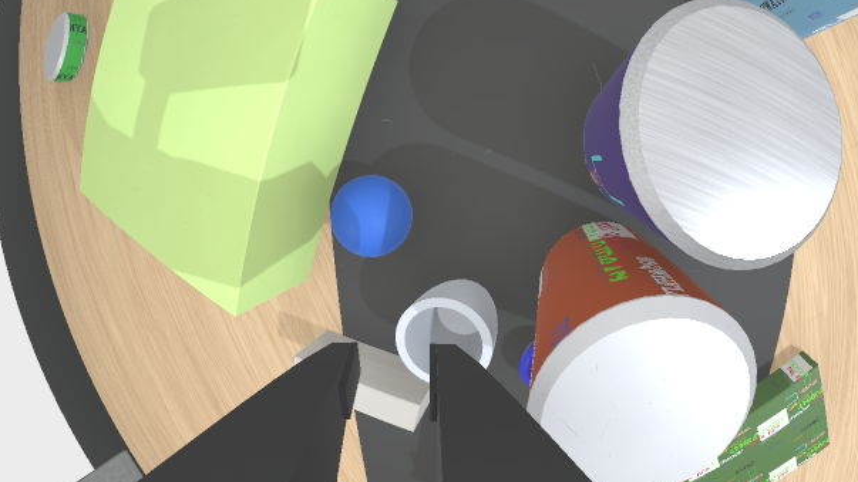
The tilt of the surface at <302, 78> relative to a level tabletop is 90°.
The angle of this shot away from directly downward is 20°.
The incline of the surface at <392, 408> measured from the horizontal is 0°.
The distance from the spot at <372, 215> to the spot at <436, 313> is 73 millimeters.
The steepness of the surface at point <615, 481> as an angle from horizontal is 0°.
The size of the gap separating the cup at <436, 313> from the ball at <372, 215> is 27 millimeters.
